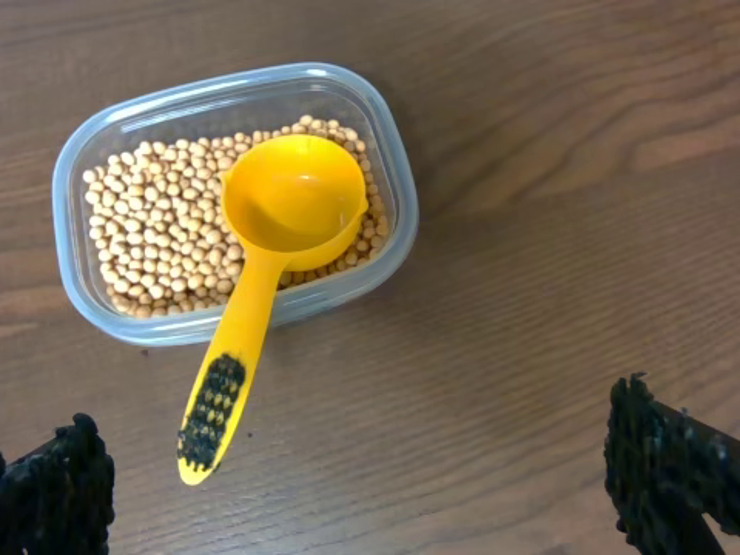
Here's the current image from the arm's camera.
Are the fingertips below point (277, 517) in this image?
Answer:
no
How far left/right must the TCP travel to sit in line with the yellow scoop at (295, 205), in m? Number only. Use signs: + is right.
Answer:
-0.023
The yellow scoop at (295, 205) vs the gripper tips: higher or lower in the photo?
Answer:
higher
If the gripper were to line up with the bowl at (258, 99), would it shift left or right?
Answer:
left
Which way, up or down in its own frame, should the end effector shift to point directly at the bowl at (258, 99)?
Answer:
up
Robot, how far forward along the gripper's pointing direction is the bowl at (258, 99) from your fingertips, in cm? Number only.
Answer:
18.8
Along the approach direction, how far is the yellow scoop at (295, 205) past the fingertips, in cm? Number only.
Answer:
16.4
